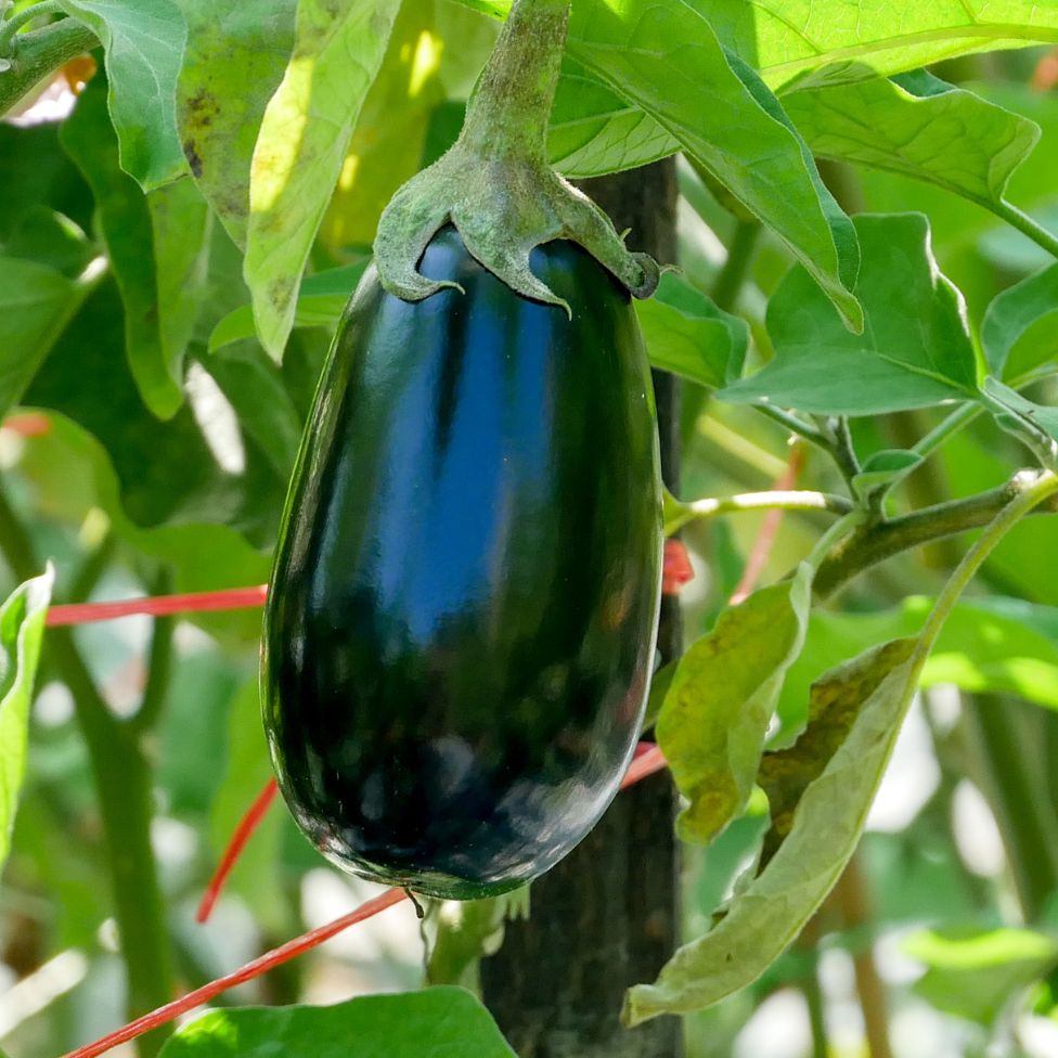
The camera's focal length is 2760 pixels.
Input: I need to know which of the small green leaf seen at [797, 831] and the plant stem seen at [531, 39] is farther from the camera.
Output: the small green leaf
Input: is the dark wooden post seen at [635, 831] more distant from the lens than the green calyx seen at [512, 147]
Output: yes
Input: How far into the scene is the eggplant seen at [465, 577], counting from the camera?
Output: roughly 61.8 cm
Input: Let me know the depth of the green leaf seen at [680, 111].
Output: roughly 61.5 cm
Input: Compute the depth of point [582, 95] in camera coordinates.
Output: roughly 68.8 cm
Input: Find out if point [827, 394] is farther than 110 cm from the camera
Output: no
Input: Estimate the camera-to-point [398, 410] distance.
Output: roughly 62.4 cm
